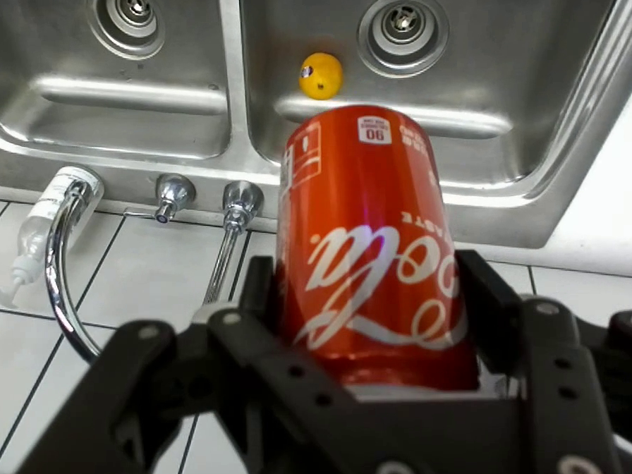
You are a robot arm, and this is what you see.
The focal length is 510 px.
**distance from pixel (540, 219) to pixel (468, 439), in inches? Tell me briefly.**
Just about 26.2 in.

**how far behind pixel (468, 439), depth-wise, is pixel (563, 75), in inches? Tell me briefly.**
Roughly 20.0 in.

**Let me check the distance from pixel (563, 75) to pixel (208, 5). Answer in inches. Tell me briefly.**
17.2 in

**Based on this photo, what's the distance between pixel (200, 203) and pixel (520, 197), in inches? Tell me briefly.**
Roughly 17.1 in in a straight line.

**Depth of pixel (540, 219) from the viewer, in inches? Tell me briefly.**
It's 27.4 in away.

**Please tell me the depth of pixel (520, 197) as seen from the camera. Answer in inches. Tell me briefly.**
It's about 26.7 in away.

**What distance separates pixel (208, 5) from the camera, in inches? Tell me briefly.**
The depth is 26.0 in.

